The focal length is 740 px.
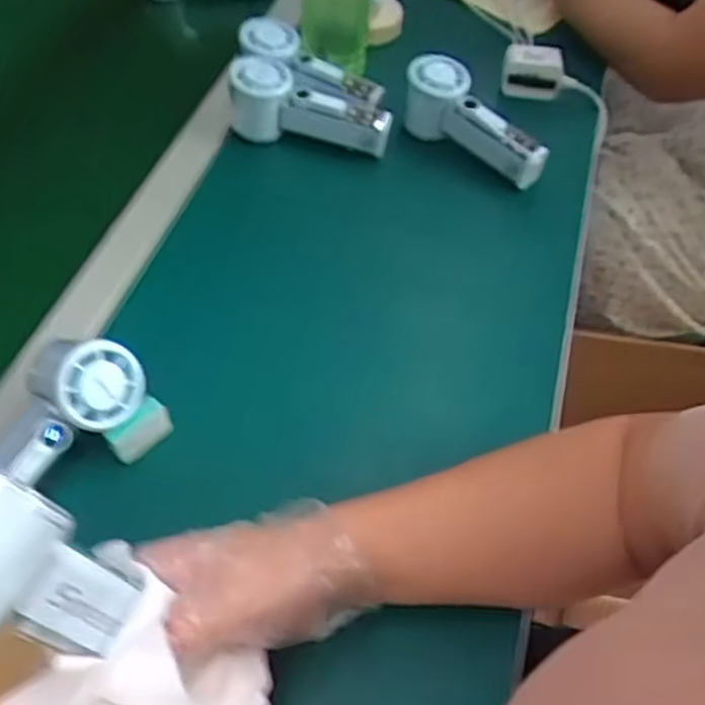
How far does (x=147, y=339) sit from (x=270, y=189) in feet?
0.753

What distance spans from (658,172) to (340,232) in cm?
44.1

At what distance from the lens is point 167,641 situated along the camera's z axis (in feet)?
1.035

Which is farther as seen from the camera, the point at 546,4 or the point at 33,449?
the point at 546,4

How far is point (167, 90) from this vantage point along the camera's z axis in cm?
107.0

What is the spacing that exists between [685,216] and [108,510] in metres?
0.788

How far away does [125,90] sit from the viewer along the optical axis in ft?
3.526

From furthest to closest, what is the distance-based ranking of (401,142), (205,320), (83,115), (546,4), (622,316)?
(83,115) > (622,316) > (546,4) > (205,320) > (401,142)

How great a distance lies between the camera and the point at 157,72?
40.66 inches

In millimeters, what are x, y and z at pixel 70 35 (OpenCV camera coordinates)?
(-386, -433, 1008)

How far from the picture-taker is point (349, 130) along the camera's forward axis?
696mm

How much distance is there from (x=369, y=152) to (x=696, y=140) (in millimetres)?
448

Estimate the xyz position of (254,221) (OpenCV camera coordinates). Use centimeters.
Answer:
(-9.9, -13.3, 74.7)

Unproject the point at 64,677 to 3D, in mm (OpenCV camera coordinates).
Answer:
(-121, 136, 308)

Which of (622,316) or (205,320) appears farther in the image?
(622,316)

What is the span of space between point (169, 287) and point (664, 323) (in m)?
0.656

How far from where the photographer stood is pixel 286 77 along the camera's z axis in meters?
0.684

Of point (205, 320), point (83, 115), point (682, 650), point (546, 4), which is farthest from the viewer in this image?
point (83, 115)

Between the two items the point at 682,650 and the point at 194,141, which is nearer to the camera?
the point at 682,650

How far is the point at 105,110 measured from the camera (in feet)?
3.669

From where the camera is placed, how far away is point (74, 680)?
12.20 inches

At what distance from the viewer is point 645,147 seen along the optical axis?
38.51 inches

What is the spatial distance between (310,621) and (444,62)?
1.756ft
